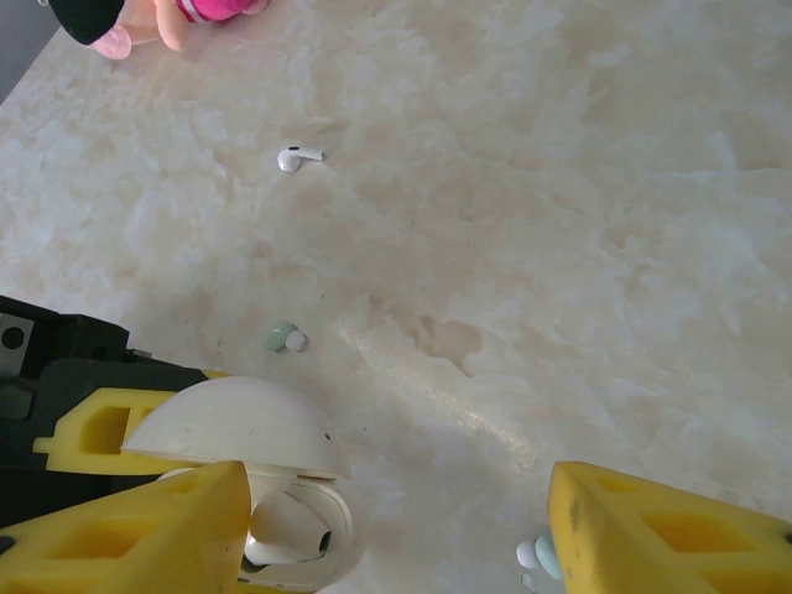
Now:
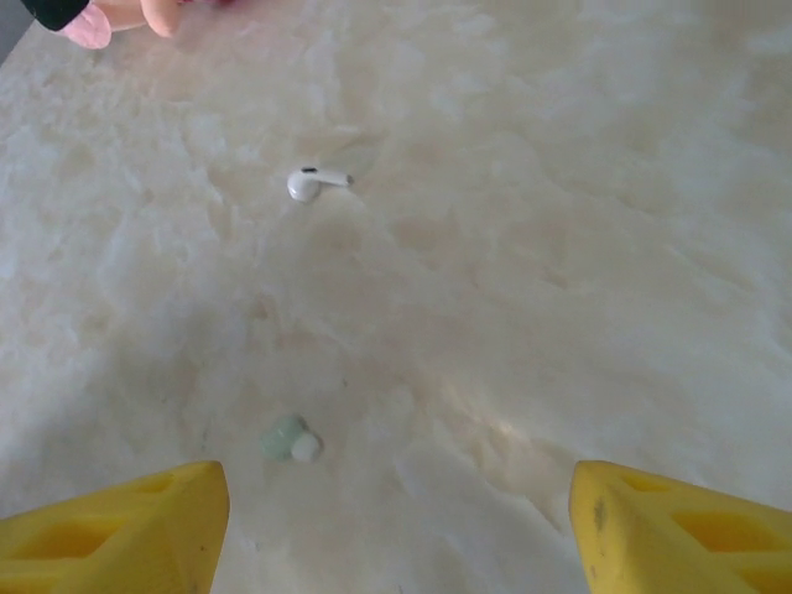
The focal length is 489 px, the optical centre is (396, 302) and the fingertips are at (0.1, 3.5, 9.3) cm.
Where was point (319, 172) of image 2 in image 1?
[301, 150]
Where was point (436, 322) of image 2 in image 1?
[386, 251]
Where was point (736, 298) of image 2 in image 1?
[577, 222]
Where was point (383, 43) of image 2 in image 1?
[346, 57]
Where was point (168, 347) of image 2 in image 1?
[187, 283]
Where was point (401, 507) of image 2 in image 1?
[363, 374]
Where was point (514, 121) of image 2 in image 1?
[439, 112]
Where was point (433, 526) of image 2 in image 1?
[385, 384]
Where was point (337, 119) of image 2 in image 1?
[313, 112]
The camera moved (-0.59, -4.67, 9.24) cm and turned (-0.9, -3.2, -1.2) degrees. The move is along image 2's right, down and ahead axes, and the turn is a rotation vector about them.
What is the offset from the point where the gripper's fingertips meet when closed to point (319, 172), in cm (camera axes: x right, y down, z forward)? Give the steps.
Match in image 1: (301, 150)
Lens distortion: small
Without the rotation = (301, 150) rotated by (0.9, 3.2, 1.2) degrees = (332, 141)
Disparity in y = 141 − 172 = -31 px
Pixels from centre = 141 − 302 = -161 px
Depth = (focal length × move down − pixels from centre × move ahead) / disparity = (489 × (-4.67) − (-161) × 9.24) / (-31) = (-2283.63 − (-1487.64)) / (-31) = -795.99 / (-31) = 25.7 cm
Right of the camera = (x − centre x) × depth / focal length = (319 − 396) × 25.7 / 489 = -4.0 cm
Down from the camera = (y − centre y) × depth / focal length = (172 − 302) × 25.7 / 489 = -6.8 cm
Offset = (right, down, depth) − fingertips = (-4.0, -6.8, 25.7) − (0.1, 3.5, 9.3) = (-4.1, -10.3, 16.4) cm
If I closed now, would that point be between the fingertips? no
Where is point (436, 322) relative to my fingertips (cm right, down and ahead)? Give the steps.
Match in image 1: (386, 251)
Lens distortion: small
Without the rotation = (386, 251) rotated by (0.9, 3.2, 1.2) degrees = (414, 243)
Disparity in y = 243 − 322 = -79 px
Pixels from centre = 243 − 302 = -59 px
Depth = (focal length × move down − pixels from centre × move ahead) / disparity = (489 × (-4.67) − (-59) × 9.24) / (-79) = (-2283.63 − (-545.16)) / (-79) = -1738.47 / (-79) = 22.0 cm
Right of the camera = (x − centre x) × depth / focal length = (436 − 396) × 22.0 / 489 = 1.8 cm
Down from the camera = (y − centre y) × depth / focal length = (322 − 302) × 22.0 / 489 = 0.9 cm
Offset = (right, down, depth) − fingertips = (1.8, 0.9, 22.0) − (0.1, 3.5, 9.3) = (1.7, -2.6, 12.7) cm
If I closed now, would that point be between the fingertips? no
